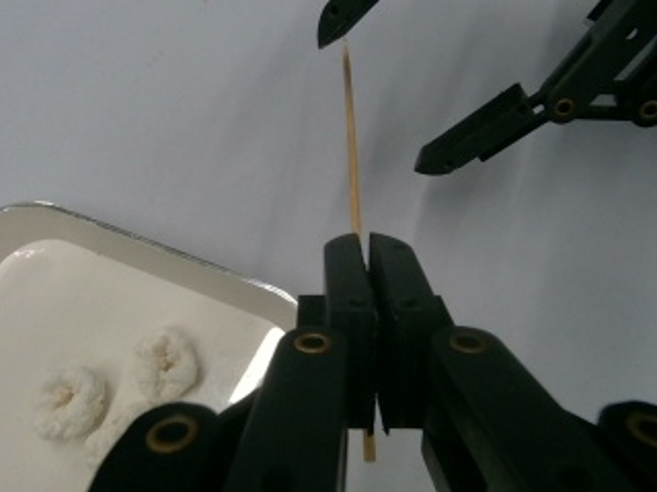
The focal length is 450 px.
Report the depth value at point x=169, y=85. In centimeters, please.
Around 21.7cm.
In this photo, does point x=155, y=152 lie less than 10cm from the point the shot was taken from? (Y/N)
N
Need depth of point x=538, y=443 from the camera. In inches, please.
Close to 2.0in.
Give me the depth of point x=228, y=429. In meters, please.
It's about 0.061m away.
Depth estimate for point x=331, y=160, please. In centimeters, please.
That's 19.7cm.
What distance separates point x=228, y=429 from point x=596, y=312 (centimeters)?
Approximately 15.4cm.
